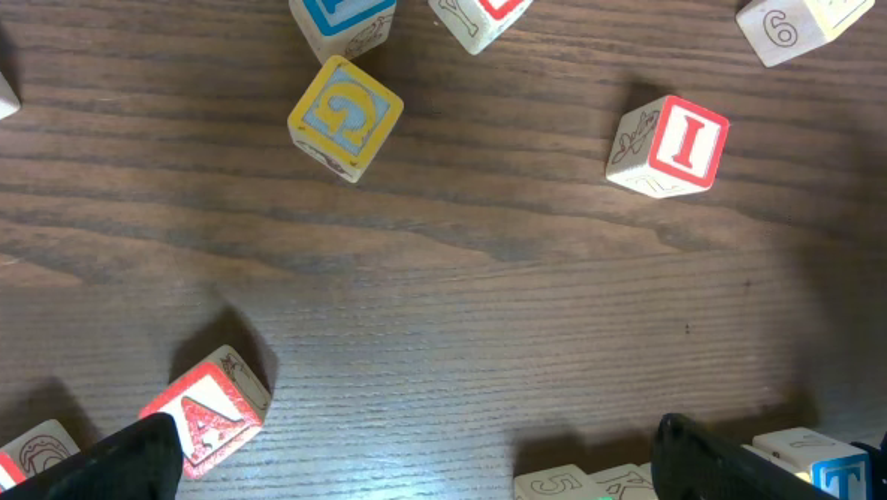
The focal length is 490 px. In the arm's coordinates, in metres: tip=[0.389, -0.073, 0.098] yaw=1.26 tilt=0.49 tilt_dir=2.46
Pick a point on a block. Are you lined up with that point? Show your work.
Block: at (207, 412)
Spot straight below the gripper: (360, 351)
Offset right in the picture ~ -0.053 m
Offset up in the picture ~ -0.014 m
Picture right, in the arm's axes = (cos(yaw), sin(yaw)) = (cos(1.26), sin(1.26)) = (0.306, 0.952)
Picture up, in the arm's axes = (-sin(yaw), cos(yaw)) = (-0.952, 0.306)
Move = offset right * picture right + offset up * picture up = -0.053 * (0.306, 0.952) + (-0.014) * (-0.952, 0.306) = (-0.003, -0.055) m
New position = tip + move = (0.389, -0.073) + (-0.003, -0.055) = (0.386, -0.128) m
Distance to move = sqrt((-0.003)**2 + (-0.055)**2) = 0.055 m
Lined up (within 0.02 m)? 0.055 >= 0.02, so no
